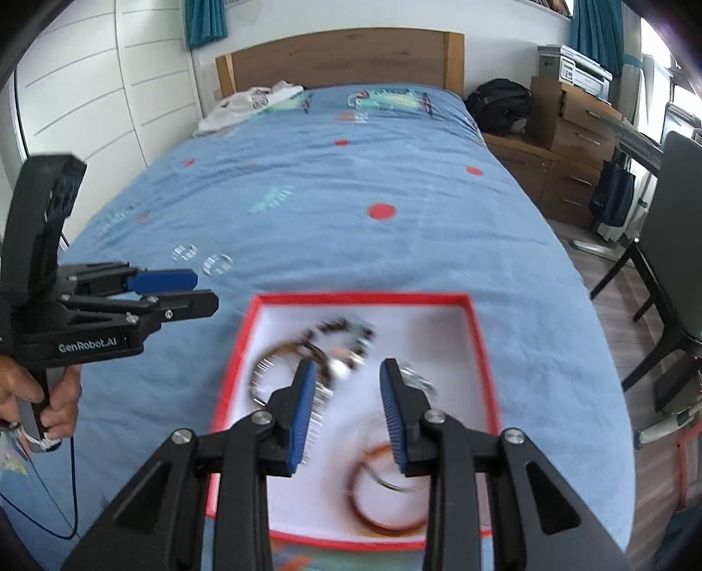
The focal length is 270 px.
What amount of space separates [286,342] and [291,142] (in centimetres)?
69.0

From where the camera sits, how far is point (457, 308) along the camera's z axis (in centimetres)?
23.8

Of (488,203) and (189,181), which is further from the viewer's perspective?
(189,181)

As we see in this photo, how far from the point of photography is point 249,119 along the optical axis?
105.1cm

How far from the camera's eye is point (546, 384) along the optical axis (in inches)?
7.57

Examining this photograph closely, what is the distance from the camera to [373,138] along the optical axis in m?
0.671

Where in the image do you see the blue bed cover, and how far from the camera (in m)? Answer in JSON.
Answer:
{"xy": [307, 198], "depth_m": 0.447}

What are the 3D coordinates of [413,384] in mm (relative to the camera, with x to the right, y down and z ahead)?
(57, 76, 217)

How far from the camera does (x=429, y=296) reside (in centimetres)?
23.8

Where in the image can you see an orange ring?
[386, 488]

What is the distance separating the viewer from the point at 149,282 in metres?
0.168

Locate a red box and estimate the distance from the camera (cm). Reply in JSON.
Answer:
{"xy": [476, 334], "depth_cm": 20.6}

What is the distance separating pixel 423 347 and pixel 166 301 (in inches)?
8.35

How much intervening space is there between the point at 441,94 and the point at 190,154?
3.783 ft

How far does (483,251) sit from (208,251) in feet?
1.279

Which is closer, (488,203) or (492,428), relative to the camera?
(492,428)

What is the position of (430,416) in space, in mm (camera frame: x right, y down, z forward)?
(27, 39, 78)

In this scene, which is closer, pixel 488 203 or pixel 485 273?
pixel 485 273

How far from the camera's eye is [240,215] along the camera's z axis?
1.405 feet

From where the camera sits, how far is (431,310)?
249mm
